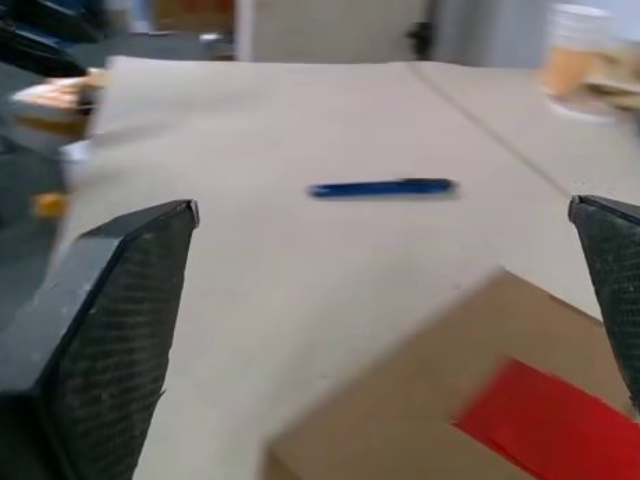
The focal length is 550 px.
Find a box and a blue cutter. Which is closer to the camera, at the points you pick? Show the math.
Box: pixel (413, 427), depth ~ 17.8 cm
Blue cutter: pixel (380, 187), depth ~ 43.2 cm
Comparison: 17.8 < 43.2
Closer: box
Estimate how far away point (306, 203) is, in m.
0.405
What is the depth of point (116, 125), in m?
0.484
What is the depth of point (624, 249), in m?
0.085
